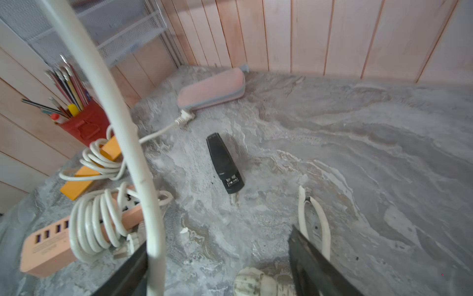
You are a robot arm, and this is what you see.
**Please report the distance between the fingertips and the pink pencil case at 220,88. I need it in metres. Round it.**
Approx. 0.33m.

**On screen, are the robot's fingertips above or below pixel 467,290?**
Above.

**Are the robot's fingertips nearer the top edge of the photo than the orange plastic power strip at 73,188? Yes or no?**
No.

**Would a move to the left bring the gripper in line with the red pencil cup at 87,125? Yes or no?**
Yes.

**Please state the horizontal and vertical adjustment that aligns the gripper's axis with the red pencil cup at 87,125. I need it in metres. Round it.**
0.33m left, 0.04m down.

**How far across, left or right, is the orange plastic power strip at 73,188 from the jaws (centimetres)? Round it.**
30cm left.

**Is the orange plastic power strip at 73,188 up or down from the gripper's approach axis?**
Down.

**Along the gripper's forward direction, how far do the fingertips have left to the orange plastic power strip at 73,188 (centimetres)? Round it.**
Approx. 19cm.

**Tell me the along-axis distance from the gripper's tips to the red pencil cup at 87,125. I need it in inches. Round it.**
Approx. 12in.

